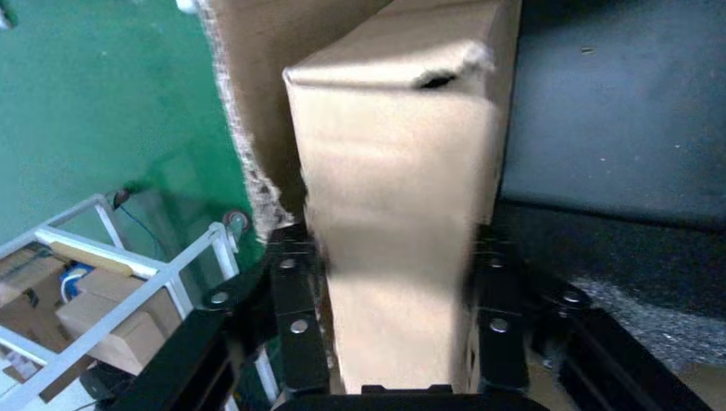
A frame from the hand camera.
**Which of pixel 65,171 and pixel 179,120 is at the greater distance from the camera?**
pixel 65,171

**Pixel 702,288 is how far from the camera?**
0.9 feet

**Could you estimate how far pixel 18,198 is from the camera?**
8.4 feet

**What distance separates pixel 497,309 from the camera?**
0.3 feet

**Tell me how far into the scene pixel 640,30 sits, measured from the camera.**
0.9 feet

**What's the range from the camera to pixel 68,234?**
4.9 feet

